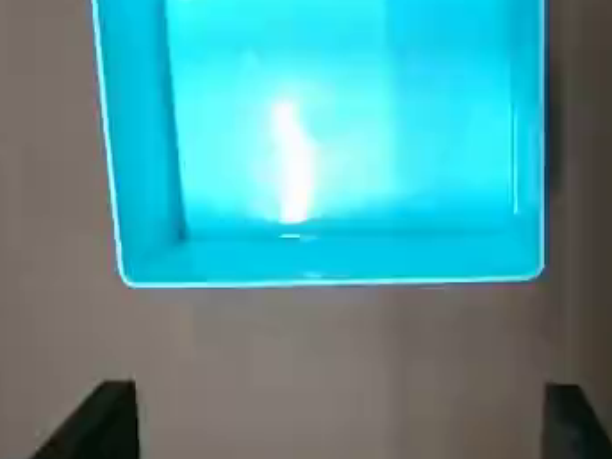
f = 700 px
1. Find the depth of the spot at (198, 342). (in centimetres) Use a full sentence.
The camera sees the spot at (198, 342) at a depth of 66.3 centimetres.
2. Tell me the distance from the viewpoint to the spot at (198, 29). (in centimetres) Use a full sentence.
Seen from the camera, the spot at (198, 29) lies at a depth of 59.3 centimetres.
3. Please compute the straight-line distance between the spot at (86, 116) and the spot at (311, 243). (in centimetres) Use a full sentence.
The spot at (311, 243) lies at a distance from the spot at (86, 116) of about 22.8 centimetres.
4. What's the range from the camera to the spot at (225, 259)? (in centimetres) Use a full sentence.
Judging by eye, the spot at (225, 259) is 58.3 centimetres from the camera.
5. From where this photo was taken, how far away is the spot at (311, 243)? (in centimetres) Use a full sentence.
The distance between the lens and the spot at (311, 243) is 60.5 centimetres.
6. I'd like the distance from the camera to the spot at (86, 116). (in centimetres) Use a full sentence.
The range from the camera to the spot at (86, 116) is 62.7 centimetres.
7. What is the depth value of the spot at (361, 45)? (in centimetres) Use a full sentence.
The spot at (361, 45) has a depth from the camera of 57.4 centimetres.
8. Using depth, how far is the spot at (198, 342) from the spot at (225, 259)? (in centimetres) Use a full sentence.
The segment joining the spot at (198, 342) and the spot at (225, 259) has a length of 11.7 centimetres.
